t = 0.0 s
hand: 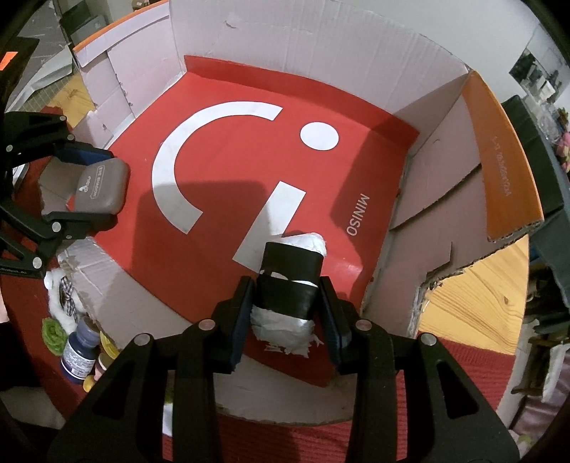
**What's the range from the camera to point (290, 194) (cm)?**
14.4 cm

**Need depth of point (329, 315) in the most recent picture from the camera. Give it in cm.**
8.2 cm

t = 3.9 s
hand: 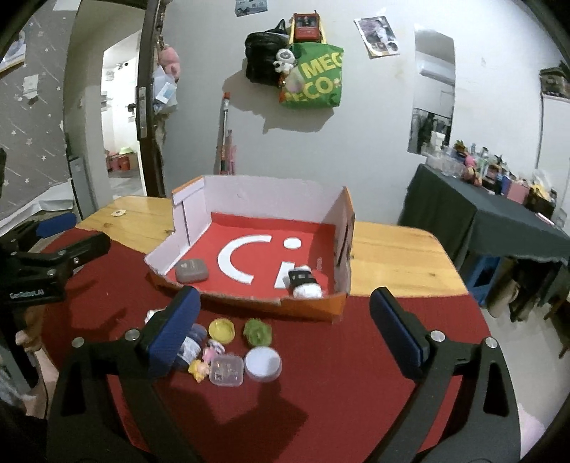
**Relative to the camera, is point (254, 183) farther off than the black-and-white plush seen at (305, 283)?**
yes

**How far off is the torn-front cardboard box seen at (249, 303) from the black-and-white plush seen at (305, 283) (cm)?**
7.7 cm

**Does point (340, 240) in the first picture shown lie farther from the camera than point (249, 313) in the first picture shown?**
yes

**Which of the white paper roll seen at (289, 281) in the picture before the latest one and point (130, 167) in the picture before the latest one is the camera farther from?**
point (130, 167) in the picture before the latest one

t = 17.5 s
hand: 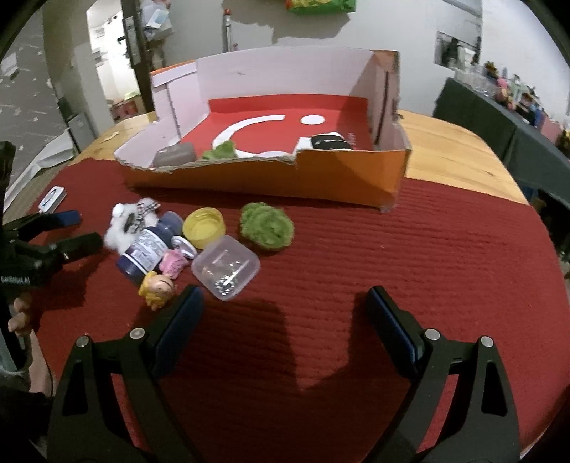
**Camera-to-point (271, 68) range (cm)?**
25.8 cm

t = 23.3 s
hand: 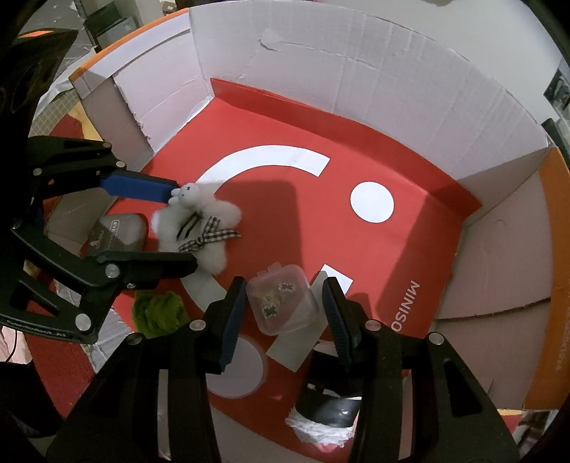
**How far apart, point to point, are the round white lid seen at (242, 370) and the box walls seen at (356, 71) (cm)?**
18.1 cm

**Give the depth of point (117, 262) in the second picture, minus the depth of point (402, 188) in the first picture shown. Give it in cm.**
15.2 cm

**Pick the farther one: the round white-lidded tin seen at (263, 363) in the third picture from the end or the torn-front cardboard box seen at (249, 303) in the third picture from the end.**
the torn-front cardboard box

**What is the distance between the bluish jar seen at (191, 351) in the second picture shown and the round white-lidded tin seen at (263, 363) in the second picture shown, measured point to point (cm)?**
7.4 cm

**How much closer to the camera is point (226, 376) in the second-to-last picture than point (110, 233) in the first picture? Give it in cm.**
3.4 cm

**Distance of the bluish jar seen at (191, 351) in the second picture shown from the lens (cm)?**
18.5 cm

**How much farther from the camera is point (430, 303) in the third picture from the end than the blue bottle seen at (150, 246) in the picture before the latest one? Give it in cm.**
14.4 cm

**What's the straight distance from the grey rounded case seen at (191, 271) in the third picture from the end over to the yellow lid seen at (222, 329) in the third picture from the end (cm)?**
10.1 cm

